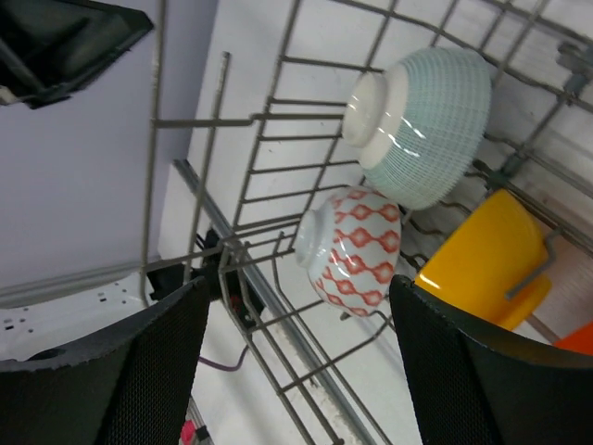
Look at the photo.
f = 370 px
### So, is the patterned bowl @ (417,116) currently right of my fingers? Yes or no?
yes

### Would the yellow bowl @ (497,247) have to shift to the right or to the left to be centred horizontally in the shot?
left

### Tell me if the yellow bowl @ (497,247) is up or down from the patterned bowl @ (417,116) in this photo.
down

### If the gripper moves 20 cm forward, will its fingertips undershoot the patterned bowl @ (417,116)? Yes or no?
no

